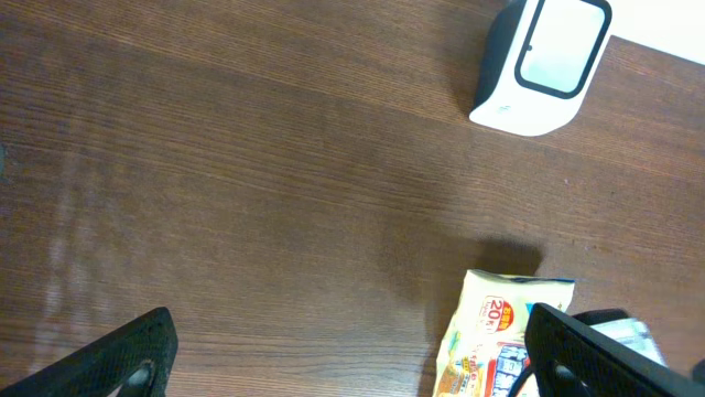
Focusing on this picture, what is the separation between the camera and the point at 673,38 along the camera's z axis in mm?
420

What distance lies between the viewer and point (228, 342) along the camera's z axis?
0.334m

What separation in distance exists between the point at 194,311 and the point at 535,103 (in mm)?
372

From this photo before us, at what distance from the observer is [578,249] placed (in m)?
0.414

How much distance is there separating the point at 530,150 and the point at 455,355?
0.777 feet

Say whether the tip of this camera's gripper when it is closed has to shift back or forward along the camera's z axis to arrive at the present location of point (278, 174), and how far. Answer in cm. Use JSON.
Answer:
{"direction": "forward", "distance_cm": 24.9}

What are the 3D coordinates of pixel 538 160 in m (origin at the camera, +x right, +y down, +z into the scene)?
(0.209, -0.044, 0.403)

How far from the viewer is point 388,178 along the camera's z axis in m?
0.366

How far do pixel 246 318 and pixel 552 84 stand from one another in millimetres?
361

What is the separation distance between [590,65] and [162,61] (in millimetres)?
391

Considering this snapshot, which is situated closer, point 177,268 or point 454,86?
point 177,268

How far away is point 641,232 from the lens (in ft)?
1.421

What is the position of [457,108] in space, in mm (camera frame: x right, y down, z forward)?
(111, -97, 382)

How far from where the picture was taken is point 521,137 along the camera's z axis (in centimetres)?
39.9

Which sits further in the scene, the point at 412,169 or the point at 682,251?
the point at 682,251

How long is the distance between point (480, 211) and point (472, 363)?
15.6 centimetres

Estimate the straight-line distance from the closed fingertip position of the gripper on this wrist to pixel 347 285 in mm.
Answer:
267

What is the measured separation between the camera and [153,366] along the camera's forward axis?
3.33 inches

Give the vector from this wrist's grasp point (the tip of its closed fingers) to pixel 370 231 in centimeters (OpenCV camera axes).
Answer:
(1.8, -0.2, 26.8)

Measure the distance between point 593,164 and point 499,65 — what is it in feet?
0.617

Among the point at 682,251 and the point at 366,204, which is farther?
the point at 682,251

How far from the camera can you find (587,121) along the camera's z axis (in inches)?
16.40

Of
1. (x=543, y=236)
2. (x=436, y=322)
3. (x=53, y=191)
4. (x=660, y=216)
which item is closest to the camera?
(x=53, y=191)

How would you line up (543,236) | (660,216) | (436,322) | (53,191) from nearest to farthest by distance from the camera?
1. (53,191)
2. (436,322)
3. (543,236)
4. (660,216)

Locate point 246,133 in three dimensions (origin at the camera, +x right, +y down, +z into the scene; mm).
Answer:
(-102, -62, 338)

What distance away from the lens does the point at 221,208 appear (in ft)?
1.094

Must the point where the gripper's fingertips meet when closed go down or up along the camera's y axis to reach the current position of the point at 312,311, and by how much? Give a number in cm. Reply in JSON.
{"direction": "down", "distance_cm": 7.6}
